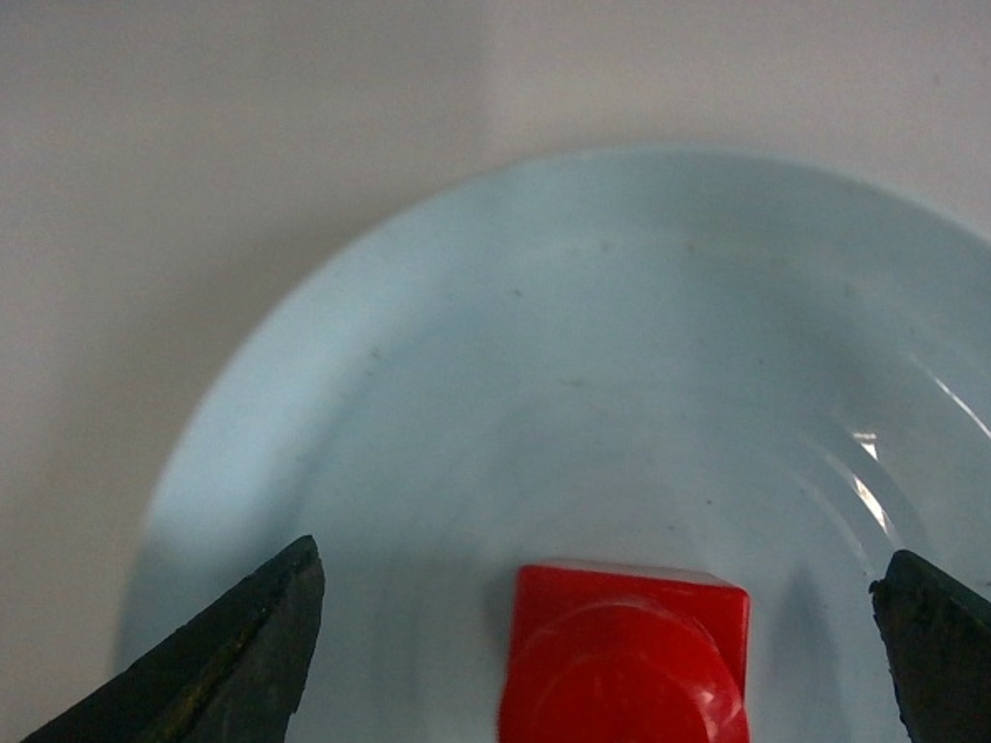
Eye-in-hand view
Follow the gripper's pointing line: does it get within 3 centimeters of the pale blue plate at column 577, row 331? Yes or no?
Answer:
Yes
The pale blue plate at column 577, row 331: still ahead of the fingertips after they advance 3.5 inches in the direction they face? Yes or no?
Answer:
No
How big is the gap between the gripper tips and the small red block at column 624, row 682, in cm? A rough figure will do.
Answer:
I'd put it at 3 centimeters.
